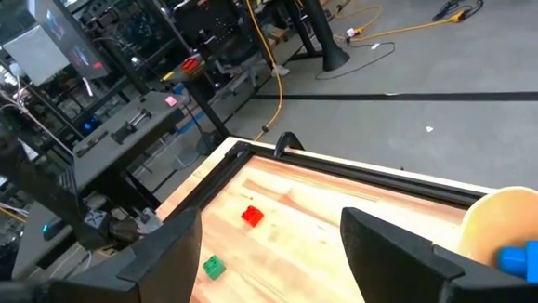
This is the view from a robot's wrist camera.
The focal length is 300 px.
Is the blue plastic brick at pixel (518, 257) positioned to the left or right of the gripper in this frame?
Answer: Right.
How far apart are the jaw tips and the tan plastic bin at pixel (501, 218)? Use m.
Answer: 0.285 m.
